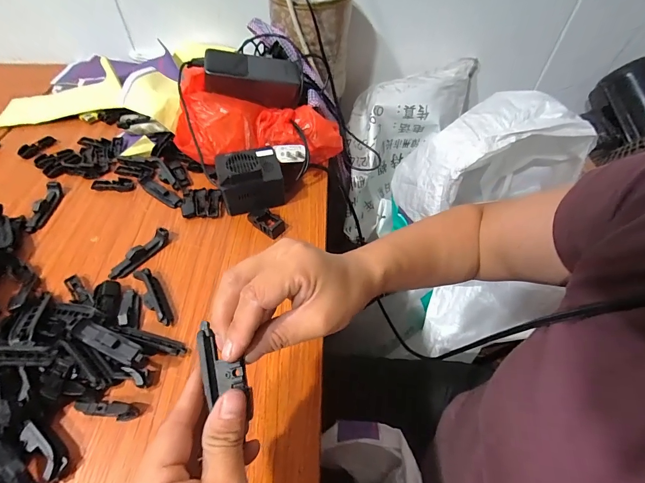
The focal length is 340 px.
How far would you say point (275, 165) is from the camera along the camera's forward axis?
42.8cm

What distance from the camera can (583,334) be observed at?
0.211m

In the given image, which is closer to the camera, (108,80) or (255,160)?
(255,160)

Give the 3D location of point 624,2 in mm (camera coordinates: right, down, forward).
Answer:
(538, -427, 599)

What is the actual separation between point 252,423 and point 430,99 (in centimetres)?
59.2

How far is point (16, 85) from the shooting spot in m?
0.634

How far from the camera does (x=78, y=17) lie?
657mm

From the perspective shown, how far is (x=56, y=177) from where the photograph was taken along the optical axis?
1.545 ft

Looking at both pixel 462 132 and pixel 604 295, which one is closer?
pixel 604 295

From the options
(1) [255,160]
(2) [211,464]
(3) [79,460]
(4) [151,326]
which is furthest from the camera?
(1) [255,160]

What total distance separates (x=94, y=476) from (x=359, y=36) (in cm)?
68.4

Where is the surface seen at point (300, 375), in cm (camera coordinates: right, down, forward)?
(-2.0, 12.0, 30.4)

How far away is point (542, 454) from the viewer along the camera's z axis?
7.81 inches

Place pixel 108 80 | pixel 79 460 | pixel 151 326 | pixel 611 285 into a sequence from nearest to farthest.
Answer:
pixel 611 285
pixel 79 460
pixel 151 326
pixel 108 80

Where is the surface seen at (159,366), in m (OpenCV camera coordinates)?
(-0.151, 0.115, 0.312)

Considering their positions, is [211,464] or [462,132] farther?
[462,132]

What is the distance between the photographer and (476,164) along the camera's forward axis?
0.423 metres

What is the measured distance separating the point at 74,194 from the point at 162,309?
0.238 m

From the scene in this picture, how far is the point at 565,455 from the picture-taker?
0.617 ft

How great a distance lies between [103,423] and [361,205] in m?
0.532

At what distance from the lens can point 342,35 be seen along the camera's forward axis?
572mm

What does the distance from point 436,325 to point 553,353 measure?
0.421 metres
